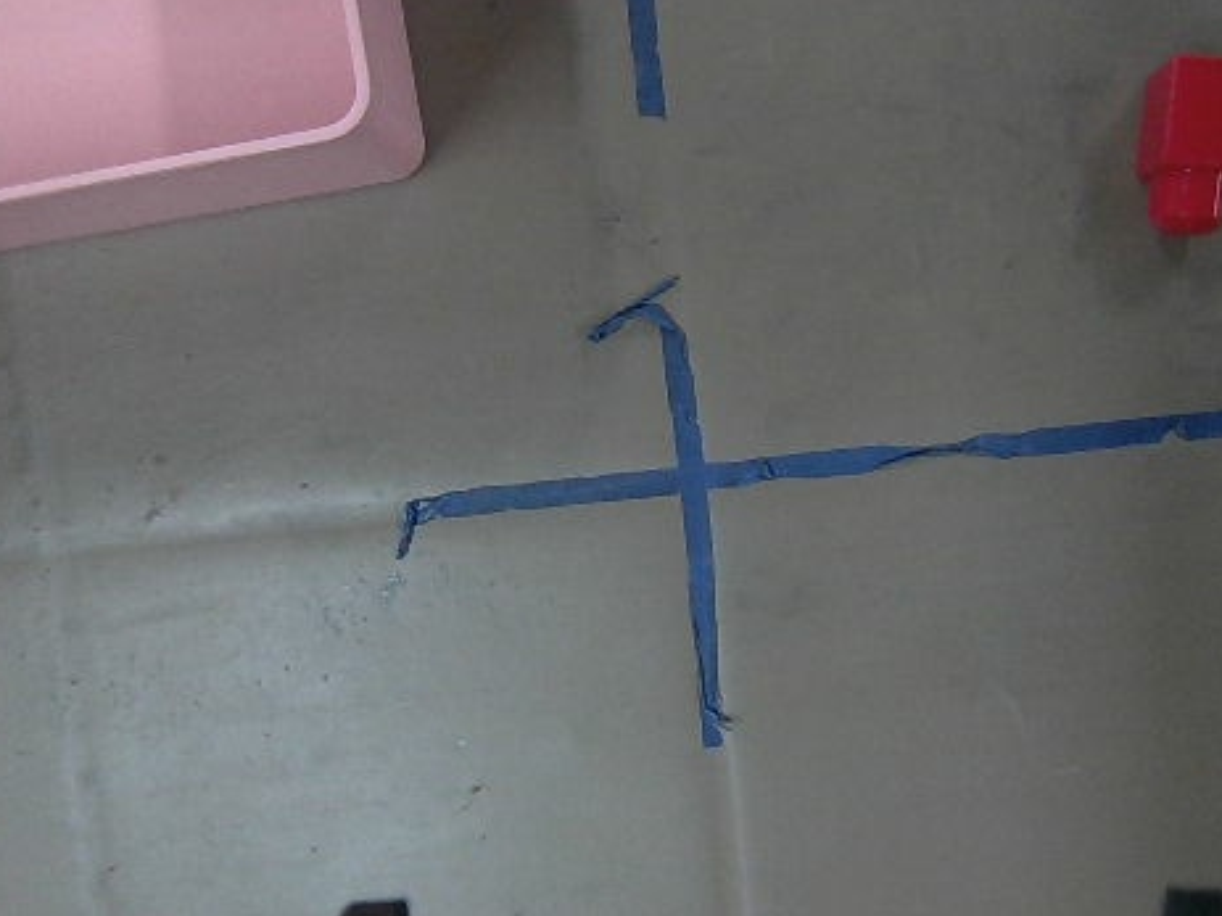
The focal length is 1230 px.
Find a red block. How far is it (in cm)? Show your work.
Pixel: (1202, 112)
Edge pixels: (1187, 233), (1209, 57)
Size in pixels = √((1209 - 1187)² + (233 - 57)²) = 177 px
True size ≈ 5.8 cm
Distance from the camera = focal length × true size / size in pixels = 1230 × 5.8 / 177 = 40.3 cm
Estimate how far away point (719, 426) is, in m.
0.460
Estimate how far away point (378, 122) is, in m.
0.378
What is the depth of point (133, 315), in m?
0.468
